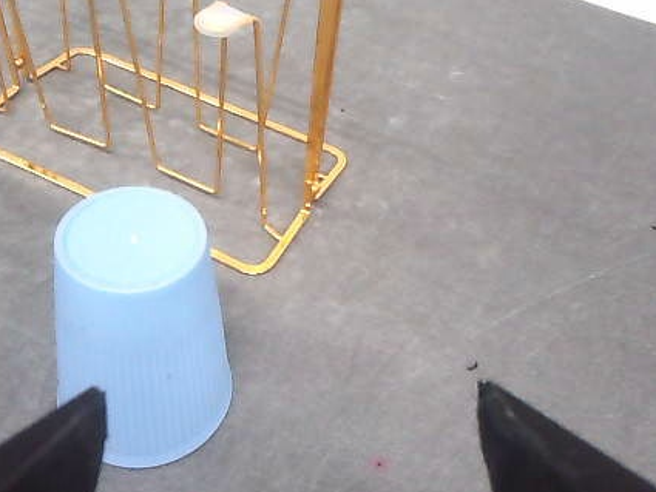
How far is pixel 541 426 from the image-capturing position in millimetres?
110

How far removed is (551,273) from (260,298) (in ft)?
0.583

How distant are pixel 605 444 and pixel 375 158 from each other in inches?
9.02

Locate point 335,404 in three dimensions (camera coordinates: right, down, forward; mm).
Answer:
(4, 79, 348)

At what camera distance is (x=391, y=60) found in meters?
0.569

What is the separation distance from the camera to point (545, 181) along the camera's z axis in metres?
0.487

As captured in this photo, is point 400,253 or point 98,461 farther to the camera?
point 400,253

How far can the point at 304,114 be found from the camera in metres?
0.506

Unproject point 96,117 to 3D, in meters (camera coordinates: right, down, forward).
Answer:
(-0.160, -0.088, 0.475)

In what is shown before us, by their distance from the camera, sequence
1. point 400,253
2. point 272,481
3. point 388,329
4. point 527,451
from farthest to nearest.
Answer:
point 400,253 → point 388,329 → point 272,481 → point 527,451

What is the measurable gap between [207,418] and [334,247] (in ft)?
0.466

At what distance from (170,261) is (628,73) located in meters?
0.485

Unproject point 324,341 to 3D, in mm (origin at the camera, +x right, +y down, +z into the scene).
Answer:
(-2, 51, 373)

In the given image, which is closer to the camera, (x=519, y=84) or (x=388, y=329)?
(x=388, y=329)

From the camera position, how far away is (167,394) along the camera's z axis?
283mm

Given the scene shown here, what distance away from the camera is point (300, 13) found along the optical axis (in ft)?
1.979

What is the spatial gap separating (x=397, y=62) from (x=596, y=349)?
0.284 m

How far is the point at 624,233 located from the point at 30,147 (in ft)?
1.274

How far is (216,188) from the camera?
17.07 inches

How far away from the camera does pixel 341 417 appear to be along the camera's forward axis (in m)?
0.344

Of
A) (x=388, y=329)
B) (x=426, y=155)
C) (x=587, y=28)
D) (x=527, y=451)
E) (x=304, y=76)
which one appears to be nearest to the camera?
(x=527, y=451)

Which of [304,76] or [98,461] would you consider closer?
[98,461]

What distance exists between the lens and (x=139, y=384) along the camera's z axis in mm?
273
